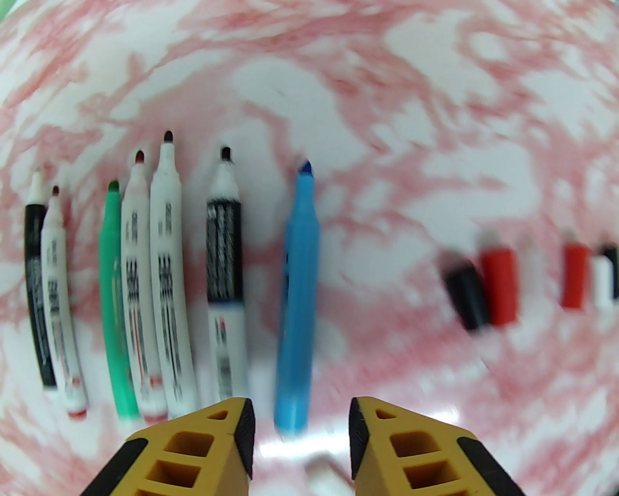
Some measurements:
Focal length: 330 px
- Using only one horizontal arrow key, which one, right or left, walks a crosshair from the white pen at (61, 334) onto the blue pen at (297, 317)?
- Right
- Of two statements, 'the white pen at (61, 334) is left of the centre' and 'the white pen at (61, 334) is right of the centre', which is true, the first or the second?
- The first
